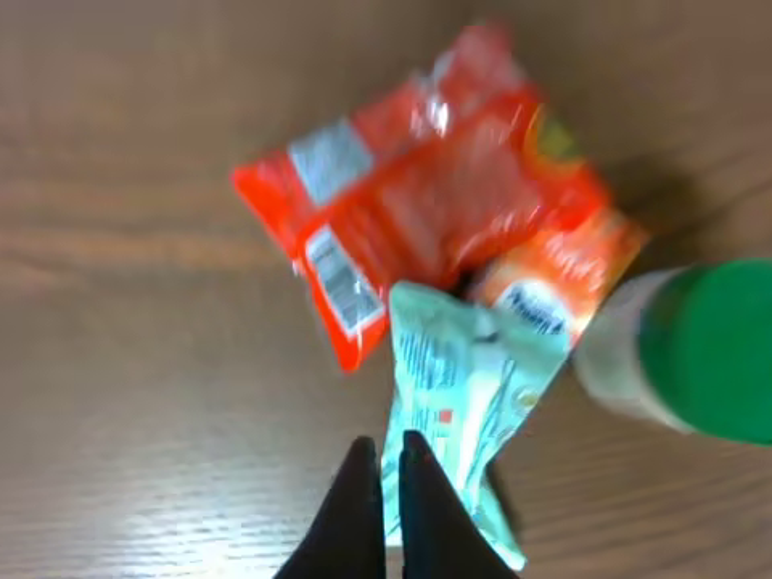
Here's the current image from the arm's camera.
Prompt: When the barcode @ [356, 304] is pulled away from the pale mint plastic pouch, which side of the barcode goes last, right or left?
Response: right

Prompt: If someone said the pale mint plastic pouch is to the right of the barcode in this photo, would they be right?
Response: yes

